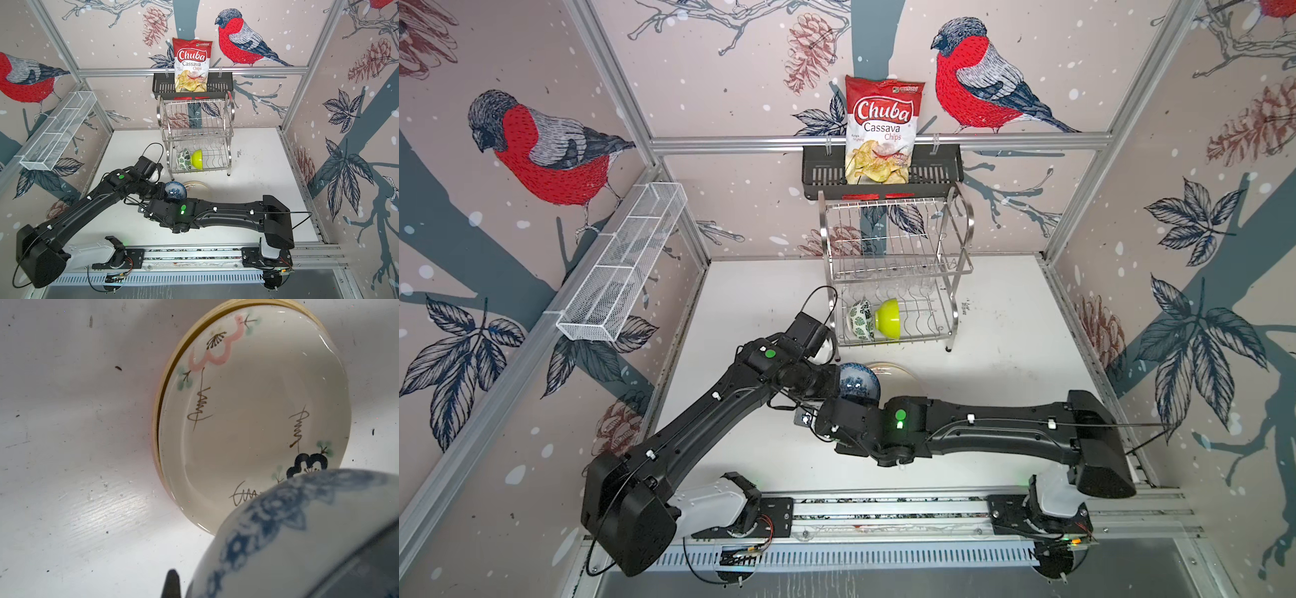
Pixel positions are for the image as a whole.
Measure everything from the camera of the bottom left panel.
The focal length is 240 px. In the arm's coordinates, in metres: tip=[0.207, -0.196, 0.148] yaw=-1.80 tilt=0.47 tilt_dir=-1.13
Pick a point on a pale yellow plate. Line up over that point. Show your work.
Pale yellow plate: pixel (256, 299)
Spot straight below the gripper: (133, 477)
Gap right in the image ~ 0.096 m
Gap up in the image ~ 0.140 m
Image right, in the arm's axes = (cos(yaw), sin(yaw)) = (cos(-1.80), sin(-1.80)) = (-0.227, -0.974)
Image up, in the arm's axes = (-sin(yaw), cos(yaw)) = (0.974, -0.227)
Move = gap right * image right + gap up * image up = 0.096 * (-0.227, -0.974) + 0.140 * (0.974, -0.227) = (0.115, -0.125) m
Target = tip + move = (0.207, -0.196) + (0.115, -0.125) = (0.322, -0.321) m
Length of the move = sqrt(0.115**2 + (-0.125)**2) = 0.170 m
Already lined up (within 0.02 m)? 0.170 >= 0.02, so no
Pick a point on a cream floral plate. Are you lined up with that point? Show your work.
Cream floral plate: pixel (250, 414)
Spot straight below the gripper: (133, 477)
Gap right in the image ~ 0.106 m
Gap up in the image ~ 0.055 m
Image right, in the arm's axes = (cos(yaw), sin(yaw)) = (cos(-1.80), sin(-1.80)) = (-0.227, -0.974)
Image up, in the arm's axes = (-sin(yaw), cos(yaw)) = (0.974, -0.227)
Move = gap right * image right + gap up * image up = 0.106 * (-0.227, -0.974) + 0.055 * (0.974, -0.227) = (0.030, -0.116) m
Target = tip + move = (0.207, -0.196) + (0.030, -0.116) = (0.237, -0.312) m
Length of the move = sqrt(0.030**2 + (-0.116)**2) = 0.120 m
Lined up (within 0.02 m)? 0.120 >= 0.02, so no
